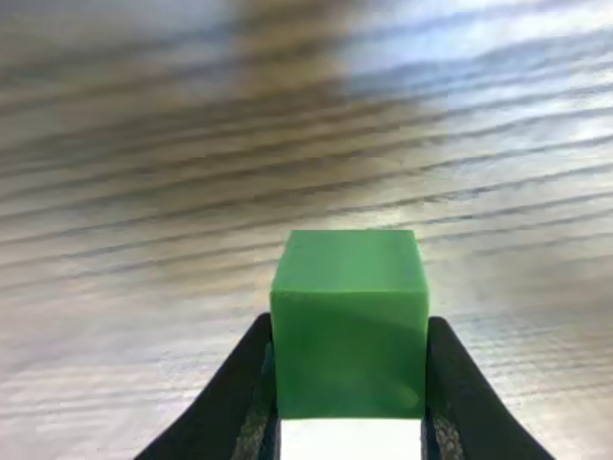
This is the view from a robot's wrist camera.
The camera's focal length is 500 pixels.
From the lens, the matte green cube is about eight centimetres away.
